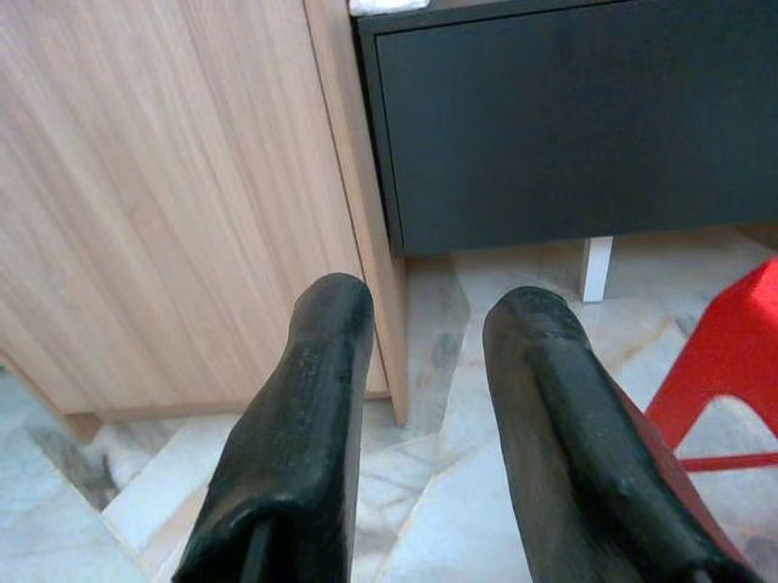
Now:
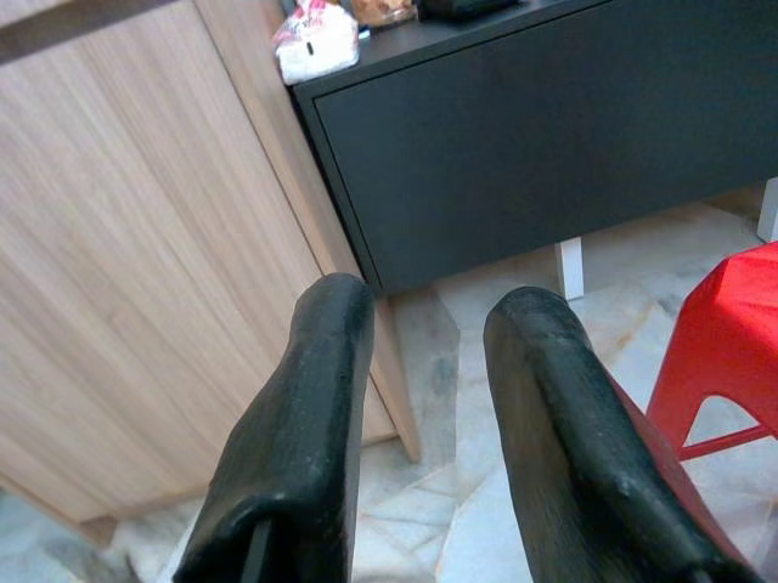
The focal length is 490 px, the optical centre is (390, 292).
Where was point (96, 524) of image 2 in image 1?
[82, 419]
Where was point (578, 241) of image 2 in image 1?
[609, 242]
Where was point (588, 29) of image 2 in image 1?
[672, 16]
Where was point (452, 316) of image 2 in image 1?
[466, 294]
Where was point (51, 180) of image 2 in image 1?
[100, 54]
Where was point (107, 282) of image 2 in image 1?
[136, 174]
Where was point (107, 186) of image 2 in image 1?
[154, 72]
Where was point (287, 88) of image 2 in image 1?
[351, 18]
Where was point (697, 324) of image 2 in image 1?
[723, 320]
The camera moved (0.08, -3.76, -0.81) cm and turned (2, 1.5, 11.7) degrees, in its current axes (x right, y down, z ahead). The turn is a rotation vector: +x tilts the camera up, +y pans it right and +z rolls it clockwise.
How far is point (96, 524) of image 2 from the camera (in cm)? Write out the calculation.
Same point in image 1: (82, 419)
Lens distortion: small
Corrected for the turn = (82, 419) rotated by (-2, -1.5, -11.7) degrees = (95, 503)
Parallax in y = 503 − 524 = -21 px
Pixels from centre = 503 − 292 = 211 px
Depth = (focal length × move down − pixels from centre × move ahead) / parallax = (490 × (-3.76) − 211 × (-0.81)) / (-21) = (-1842.4 − (-170.91)) / (-21) = -1671.49 / (-21) = 79.6 cm
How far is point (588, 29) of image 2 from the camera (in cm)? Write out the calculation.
Same point in image 1: (672, 16)
Lens distortion: small
Corrected for the turn = (672, 16) rotated by (-2, -1.5, -11.7) degrees = (592, -7)
Parallax in y = -7 − 29 = -36 px
Pixels from centre = -7 − 292 = -299 px
Depth = (focal length × move down − pixels from centre × move ahead) / parallax = (490 × (-3.76) − (-299) × (-0.81)) / (-36) = (-1842.4 − 242.19) / (-36) = -2084.59 / (-36) = 57.9 cm
